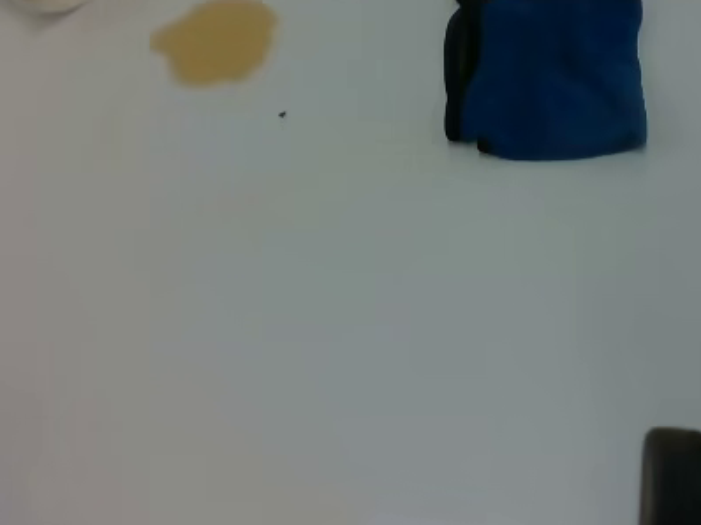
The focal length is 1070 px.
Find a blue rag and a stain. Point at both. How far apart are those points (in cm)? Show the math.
Blue rag: at (541, 51), depth ~ 59.7 cm
Stain: at (219, 43), depth ~ 64.0 cm
Difference in the image plane ~ 19.0 cm
Depth difference = 64.0 - 59.7 = 4.3 cm
Total distance = sqrt(difference in the image plane**2 + depth difference**2) = sqrt(19.0**2 + 4.3**2) = 19.5 cm
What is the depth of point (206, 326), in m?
0.54
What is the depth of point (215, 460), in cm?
50.5
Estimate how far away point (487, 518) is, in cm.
48.1
